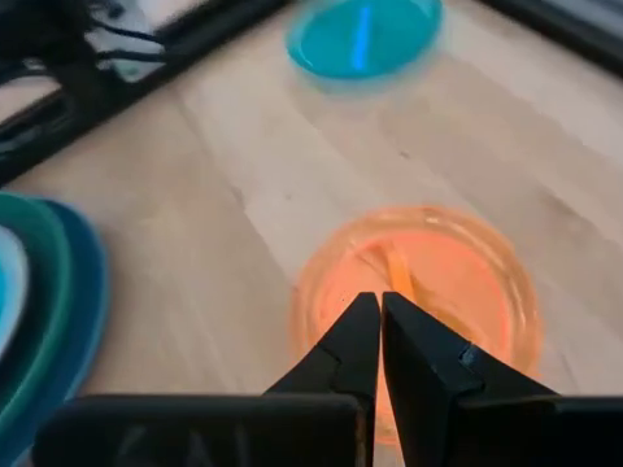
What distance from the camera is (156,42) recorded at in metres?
0.454

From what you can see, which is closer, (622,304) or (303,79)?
(622,304)

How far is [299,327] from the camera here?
0.285 m

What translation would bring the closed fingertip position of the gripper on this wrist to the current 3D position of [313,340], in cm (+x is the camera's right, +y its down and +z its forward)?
(-1.5, 5.2, 16.9)

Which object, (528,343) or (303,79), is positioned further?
(303,79)

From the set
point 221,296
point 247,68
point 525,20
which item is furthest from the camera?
point 247,68

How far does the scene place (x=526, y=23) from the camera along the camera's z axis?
0.357 meters

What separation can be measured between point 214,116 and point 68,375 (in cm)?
25.5

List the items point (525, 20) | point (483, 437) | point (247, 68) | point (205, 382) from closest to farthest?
point (483, 437)
point (205, 382)
point (525, 20)
point (247, 68)

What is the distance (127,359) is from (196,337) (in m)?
0.055

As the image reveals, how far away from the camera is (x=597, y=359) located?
0.227 metres

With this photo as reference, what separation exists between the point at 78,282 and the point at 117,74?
0.237 m

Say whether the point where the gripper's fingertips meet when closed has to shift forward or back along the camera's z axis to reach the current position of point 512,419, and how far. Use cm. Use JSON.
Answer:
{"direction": "back", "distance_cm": 6.8}

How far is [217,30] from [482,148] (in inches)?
12.26

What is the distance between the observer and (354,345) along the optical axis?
2.86 inches

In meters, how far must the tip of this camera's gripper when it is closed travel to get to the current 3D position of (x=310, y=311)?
0.184

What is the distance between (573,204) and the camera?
0.273 m

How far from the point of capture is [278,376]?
274 millimetres

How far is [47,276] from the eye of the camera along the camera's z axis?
1.059 ft

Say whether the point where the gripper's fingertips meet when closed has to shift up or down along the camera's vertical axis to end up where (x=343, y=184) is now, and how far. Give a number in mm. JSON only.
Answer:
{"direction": "up", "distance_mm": 57}

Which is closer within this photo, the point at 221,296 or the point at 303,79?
the point at 221,296

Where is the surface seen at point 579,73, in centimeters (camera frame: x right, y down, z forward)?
(21.5, -12.9, 32.0)

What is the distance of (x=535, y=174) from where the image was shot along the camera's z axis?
11.46 inches

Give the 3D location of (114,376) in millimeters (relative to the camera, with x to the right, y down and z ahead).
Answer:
(-141, 103, 306)

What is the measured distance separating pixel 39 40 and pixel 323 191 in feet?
0.954

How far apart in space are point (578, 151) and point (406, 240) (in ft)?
0.463

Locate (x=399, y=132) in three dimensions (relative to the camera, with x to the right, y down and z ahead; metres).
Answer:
(0.073, -0.083, 0.342)
